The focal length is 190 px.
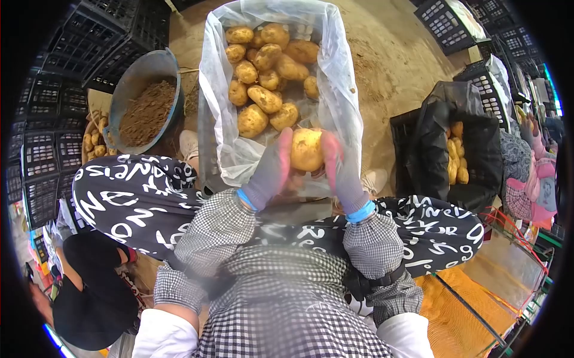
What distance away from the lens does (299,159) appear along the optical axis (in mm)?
294

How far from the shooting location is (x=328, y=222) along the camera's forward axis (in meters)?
0.45

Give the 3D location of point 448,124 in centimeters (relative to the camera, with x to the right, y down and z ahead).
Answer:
(45.2, -16.9, 36.3)

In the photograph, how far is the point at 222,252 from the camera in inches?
10.98

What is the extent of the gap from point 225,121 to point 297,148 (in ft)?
0.95

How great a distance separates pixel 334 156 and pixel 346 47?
28.4cm

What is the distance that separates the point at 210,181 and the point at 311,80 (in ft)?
1.38

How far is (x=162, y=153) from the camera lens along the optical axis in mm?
609

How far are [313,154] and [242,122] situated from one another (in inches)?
13.48

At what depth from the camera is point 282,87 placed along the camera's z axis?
0.55 metres

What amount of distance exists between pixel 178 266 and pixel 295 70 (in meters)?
0.56

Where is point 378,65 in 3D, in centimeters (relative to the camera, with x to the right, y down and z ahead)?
(37.5, -49.9, 59.9)

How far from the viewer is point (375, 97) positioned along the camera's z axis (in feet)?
2.03

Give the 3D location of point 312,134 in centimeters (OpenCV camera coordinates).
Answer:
(3.4, -7.6, 28.2)

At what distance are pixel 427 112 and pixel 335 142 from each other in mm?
380

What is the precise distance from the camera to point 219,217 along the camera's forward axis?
26.6 cm

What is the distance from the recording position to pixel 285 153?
28.4 cm

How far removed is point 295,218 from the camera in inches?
18.75

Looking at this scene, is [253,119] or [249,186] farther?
[253,119]
